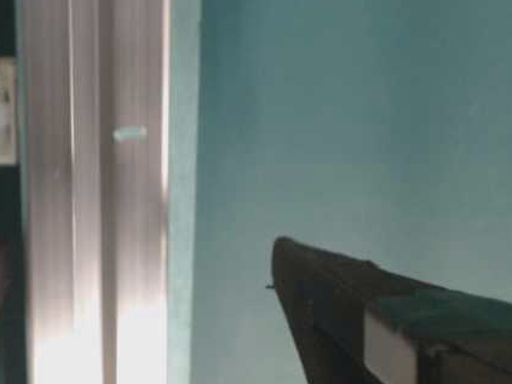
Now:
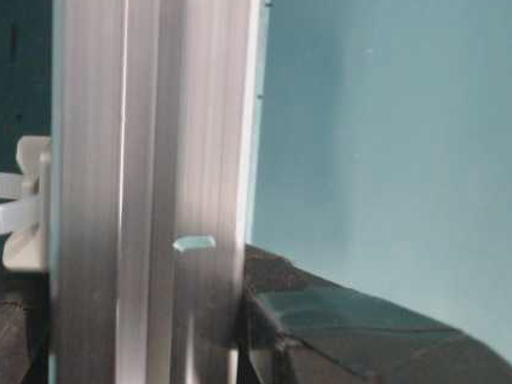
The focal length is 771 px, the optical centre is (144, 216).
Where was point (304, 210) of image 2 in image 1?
[250, 137]
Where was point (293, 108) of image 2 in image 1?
[236, 48]
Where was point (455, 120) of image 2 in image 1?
[378, 54]
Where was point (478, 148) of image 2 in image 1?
[400, 78]
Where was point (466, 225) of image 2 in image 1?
[392, 147]
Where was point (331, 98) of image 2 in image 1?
[269, 39]
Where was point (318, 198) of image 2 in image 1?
[262, 126]
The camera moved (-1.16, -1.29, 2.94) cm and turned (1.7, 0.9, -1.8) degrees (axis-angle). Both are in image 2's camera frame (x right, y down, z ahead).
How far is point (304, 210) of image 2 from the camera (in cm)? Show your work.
In image 1: (250, 137)
Lens distortion: small
Without the rotation = (250, 137) rotated by (-1.7, -0.9, 1.8) degrees = (239, 163)
Disparity in x = 239 - 304 = -65 px
Pixels from centre = 239 - 144 = 95 px
Depth = (focal length * move right - pixels from centre * move ahead) / disparity = (771 * (-1.16) - 95 * 2.94) / (-65) = (-894.36 - 279.3) / (-65) = -1173.66 / (-65) = 18.1 cm
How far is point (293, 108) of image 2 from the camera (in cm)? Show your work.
In image 1: (236, 48)
Lens distortion: small
Without the rotation = (236, 48) rotated by (-1.7, -0.9, 1.8) degrees = (228, 75)
Disparity in x = 228 - 293 = -65 px
Pixels from centre = 228 - 144 = 84 px
Depth = (focal length * move right - pixels from centre * move ahead) / disparity = (771 * (-1.16) - 84 * 2.94) / (-65) = (-894.36 - 246.96) / (-65) = -1141.32 / (-65) = 17.6 cm
